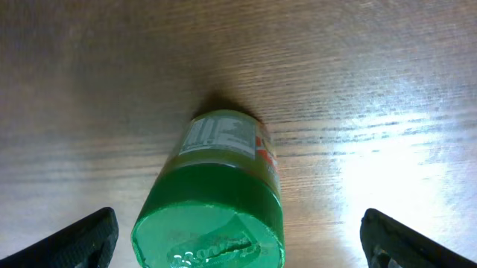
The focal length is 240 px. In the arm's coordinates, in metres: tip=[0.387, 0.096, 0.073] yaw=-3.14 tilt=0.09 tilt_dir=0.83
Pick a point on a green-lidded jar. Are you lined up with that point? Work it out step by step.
Green-lidded jar: pixel (209, 225)
Spot straight below the gripper: (235, 221)
Offset right in the image ~ -0.010 m
Offset up in the image ~ 0.002 m
Image right, in the arm's axes = (cos(yaw), sin(yaw)) = (cos(-3.14), sin(-3.14)) = (-1.000, -0.002)
Image up, in the arm's axes = (-sin(yaw), cos(yaw)) = (0.002, -1.000)
Move = offset right * image right + offset up * image up = -0.010 * (-1.000, -0.002) + 0.002 * (0.002, -1.000) = (0.010, -0.002) m
Goal = tip + move = (0.387, 0.096) + (0.010, -0.002) = (0.397, 0.094) m
Distance to move = sqrt(0.010**2 + (-0.002)**2) = 0.010 m
Lined up (within 0.02 m)? 0.010 < 0.02, so yes
